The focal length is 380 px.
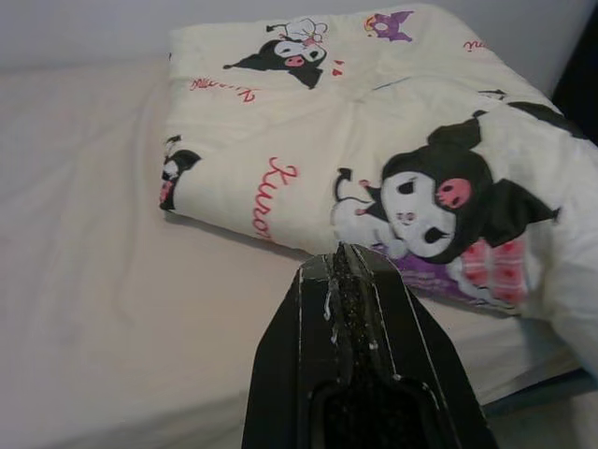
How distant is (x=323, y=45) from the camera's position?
73.4 centimetres

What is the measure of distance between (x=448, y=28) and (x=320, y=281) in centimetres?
80.2

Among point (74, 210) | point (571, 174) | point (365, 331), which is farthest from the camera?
point (74, 210)

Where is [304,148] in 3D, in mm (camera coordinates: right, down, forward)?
(-1, -91, 453)

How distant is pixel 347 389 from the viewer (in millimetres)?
62

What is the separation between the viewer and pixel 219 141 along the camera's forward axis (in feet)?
1.814

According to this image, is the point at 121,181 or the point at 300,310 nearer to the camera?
the point at 300,310

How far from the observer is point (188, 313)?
42.9 centimetres

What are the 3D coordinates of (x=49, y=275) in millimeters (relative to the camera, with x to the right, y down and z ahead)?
(-324, 63, 481)

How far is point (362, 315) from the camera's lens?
0.071 meters

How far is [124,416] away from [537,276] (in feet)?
1.338

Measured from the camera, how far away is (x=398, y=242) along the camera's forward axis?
0.373 m

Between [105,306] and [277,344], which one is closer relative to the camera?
[277,344]

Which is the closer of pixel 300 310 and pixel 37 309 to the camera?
pixel 300 310

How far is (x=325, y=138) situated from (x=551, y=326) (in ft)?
1.011

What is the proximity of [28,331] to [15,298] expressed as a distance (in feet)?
0.186

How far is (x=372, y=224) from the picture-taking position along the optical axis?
38.3 centimetres

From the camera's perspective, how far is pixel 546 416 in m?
0.755

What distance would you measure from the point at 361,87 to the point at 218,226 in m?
0.340

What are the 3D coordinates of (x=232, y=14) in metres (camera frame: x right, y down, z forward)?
(-0.160, -0.463, 0.836)

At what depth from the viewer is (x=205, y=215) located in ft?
1.563

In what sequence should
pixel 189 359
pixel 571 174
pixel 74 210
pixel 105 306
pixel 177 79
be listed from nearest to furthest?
pixel 571 174 → pixel 189 359 → pixel 105 306 → pixel 74 210 → pixel 177 79

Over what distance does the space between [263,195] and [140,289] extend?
0.188 m
